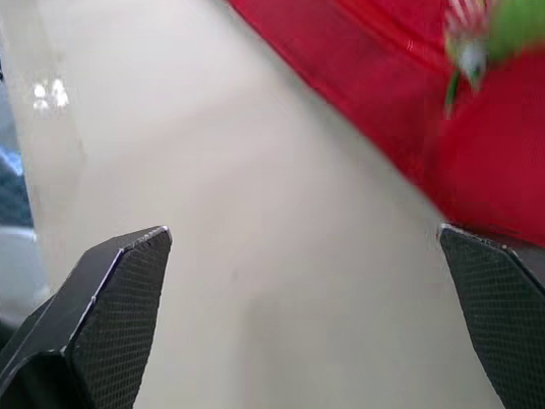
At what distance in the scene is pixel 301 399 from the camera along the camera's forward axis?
0.373 feet

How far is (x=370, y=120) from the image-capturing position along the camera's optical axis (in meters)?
0.152

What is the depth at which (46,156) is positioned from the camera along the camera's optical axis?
0.596 ft

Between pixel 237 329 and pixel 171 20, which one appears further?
pixel 171 20

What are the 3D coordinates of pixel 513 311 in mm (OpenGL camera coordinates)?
(42, -19, -70)

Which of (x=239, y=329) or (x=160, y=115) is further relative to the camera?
(x=160, y=115)

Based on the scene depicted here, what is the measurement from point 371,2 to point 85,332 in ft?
0.544

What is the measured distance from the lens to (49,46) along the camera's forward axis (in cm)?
21.9

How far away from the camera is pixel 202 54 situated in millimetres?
195

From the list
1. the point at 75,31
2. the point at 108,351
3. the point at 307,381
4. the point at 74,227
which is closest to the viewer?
the point at 108,351

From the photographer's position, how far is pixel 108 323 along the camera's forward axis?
0.064 meters

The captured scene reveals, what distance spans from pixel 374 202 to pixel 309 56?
0.077 metres

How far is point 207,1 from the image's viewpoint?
215mm

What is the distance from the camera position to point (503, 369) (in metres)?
0.074

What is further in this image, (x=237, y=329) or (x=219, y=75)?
(x=219, y=75)

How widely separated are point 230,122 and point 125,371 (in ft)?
0.395

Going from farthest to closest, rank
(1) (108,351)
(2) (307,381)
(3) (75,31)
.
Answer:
(3) (75,31), (2) (307,381), (1) (108,351)

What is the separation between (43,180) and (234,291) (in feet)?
0.352

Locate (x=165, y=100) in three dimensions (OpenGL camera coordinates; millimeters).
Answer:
(-50, 48, -184)

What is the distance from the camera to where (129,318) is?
0.072 m

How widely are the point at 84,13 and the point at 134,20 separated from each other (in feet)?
0.116

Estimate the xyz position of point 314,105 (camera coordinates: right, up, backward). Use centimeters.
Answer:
(1.7, 4.1, -16.6)
